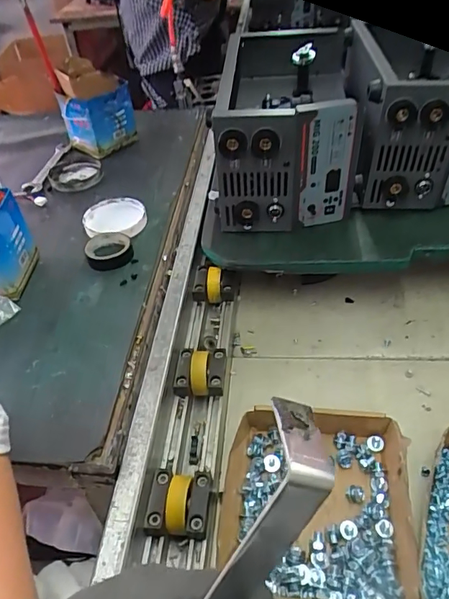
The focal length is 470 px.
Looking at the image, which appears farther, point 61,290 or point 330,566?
point 61,290

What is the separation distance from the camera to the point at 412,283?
0.646 meters

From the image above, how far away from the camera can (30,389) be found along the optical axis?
47.3 cm

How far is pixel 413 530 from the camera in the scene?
1.266 ft

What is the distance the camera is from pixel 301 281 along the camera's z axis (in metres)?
0.650

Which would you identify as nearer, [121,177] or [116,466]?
[116,466]

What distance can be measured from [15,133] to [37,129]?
4.5 cm

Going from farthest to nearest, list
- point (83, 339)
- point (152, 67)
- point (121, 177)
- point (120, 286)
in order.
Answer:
1. point (152, 67)
2. point (121, 177)
3. point (120, 286)
4. point (83, 339)

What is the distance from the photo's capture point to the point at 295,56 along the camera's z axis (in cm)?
67.6

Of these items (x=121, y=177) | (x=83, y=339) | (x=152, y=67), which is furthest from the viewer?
(x=152, y=67)

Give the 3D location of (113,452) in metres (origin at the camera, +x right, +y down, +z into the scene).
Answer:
(-0.098, 0.134, 0.415)

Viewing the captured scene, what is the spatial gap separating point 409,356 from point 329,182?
230mm

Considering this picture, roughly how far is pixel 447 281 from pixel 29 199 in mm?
618

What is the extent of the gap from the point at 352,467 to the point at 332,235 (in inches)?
11.41

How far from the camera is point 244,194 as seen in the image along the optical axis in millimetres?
614

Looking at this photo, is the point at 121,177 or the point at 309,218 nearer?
the point at 309,218

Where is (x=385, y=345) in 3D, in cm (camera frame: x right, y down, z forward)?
(19.5, 5.5, 57.4)

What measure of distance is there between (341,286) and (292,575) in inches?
14.75

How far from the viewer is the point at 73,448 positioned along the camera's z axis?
0.412 metres

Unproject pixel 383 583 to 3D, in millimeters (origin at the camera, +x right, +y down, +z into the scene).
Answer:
(129, 230, 383)

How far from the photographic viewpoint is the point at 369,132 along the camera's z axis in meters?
0.557

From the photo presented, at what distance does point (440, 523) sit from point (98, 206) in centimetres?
56.1

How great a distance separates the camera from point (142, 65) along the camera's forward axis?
115.9 cm
